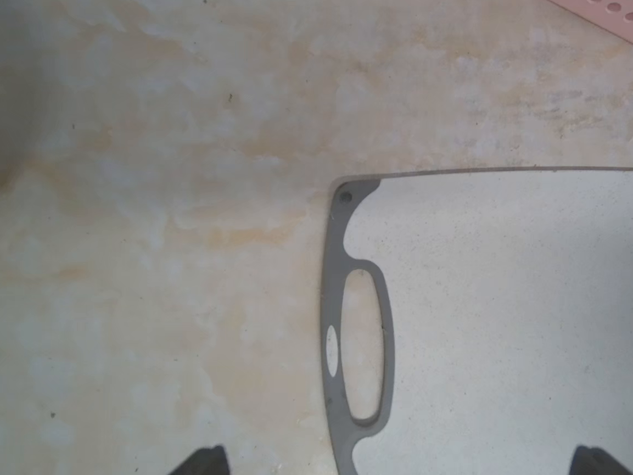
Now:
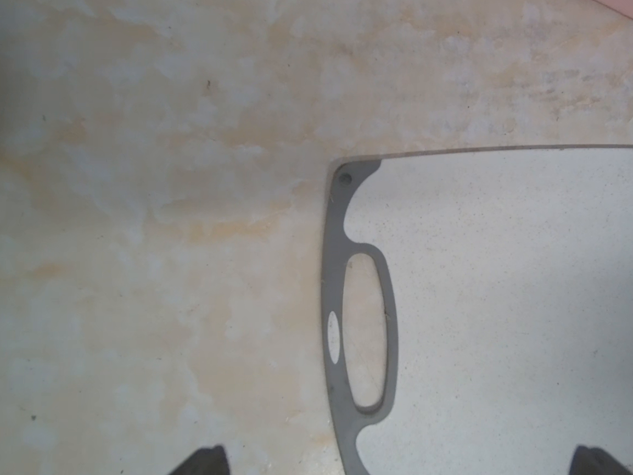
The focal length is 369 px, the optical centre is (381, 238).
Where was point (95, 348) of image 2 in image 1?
[114, 349]
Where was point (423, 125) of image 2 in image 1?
[433, 140]
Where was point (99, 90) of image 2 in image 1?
[126, 101]
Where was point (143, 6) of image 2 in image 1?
[170, 22]
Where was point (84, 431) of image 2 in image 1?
[101, 429]
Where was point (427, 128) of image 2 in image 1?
[437, 143]
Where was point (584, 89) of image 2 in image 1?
[587, 109]
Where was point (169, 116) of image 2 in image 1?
[192, 127]
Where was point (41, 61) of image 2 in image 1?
[72, 72]
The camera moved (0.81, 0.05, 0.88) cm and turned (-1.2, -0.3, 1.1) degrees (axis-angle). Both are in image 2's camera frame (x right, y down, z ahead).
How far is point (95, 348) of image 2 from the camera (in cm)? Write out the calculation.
In image 1: (114, 349)
Lens distortion: small, but non-square pixels can throw off triangulation
Estimated depth ≈ 20.0 cm
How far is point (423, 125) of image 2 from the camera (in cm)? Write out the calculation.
In image 1: (433, 140)
Lens distortion: small, but non-square pixels can throw off triangulation
Estimated depth ≈ 23.2 cm
